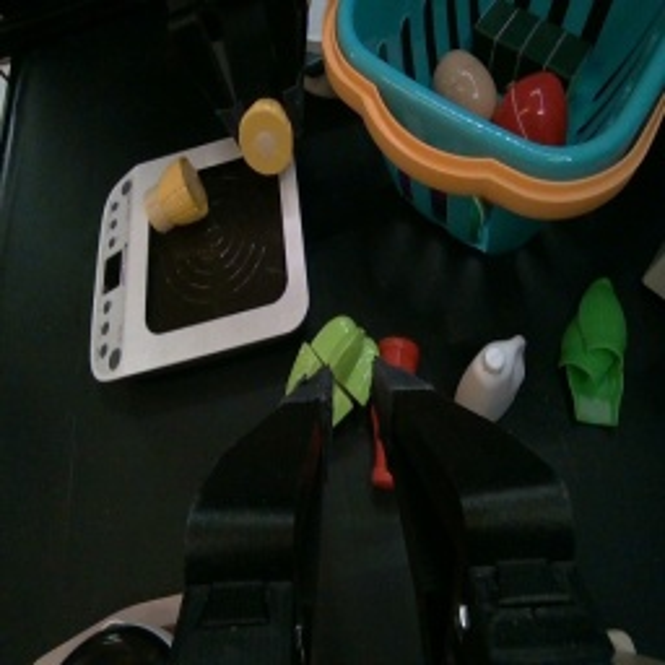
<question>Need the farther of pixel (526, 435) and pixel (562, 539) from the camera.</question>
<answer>Pixel (526, 435)</answer>
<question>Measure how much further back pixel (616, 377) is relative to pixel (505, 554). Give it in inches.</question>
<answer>Roughly 7.8 in</answer>
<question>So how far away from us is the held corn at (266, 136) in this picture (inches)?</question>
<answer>Roughly 11.3 in</answer>
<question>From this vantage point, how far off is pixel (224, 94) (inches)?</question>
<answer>Roughly 11.5 in</answer>
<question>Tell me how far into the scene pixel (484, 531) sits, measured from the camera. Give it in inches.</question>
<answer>Roughly 2.5 in</answer>
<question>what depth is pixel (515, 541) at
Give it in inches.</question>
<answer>Roughly 2.5 in</answer>
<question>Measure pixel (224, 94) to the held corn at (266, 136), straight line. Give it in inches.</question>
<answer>Roughly 1.6 in</answer>
